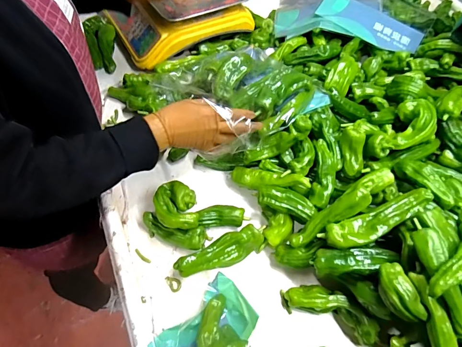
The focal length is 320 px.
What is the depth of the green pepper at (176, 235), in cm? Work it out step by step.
Edge pixels: (143, 220), (209, 240)
True size: about 12.0 cm
Size in the image = sqrt((209 - 143)^2 + (240 - 220)^2) = 69 px
Distance = focal length * true size / size in the image = 320 * 12.0 / 69 = 55.7 cm
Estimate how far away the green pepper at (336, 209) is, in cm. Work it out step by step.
Edge pixels: (297, 247), (390, 170)
True size: about 19.6 cm
Size in the image = sqrt((390 - 297)^2 + (247 - 170)^2) = 121 px
Distance = focal length * true size / size in the image = 320 * 19.6 / 121 = 51.8 cm
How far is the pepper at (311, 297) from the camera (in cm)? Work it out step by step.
Edge pixels: (281, 300), (347, 299)
True size: about 10.5 cm
Size in the image = sqrt((347 - 281)^2 + (300 - 299)^2) = 66 px
Distance = focal length * true size / size in the image = 320 * 10.5 / 66 = 50.9 cm
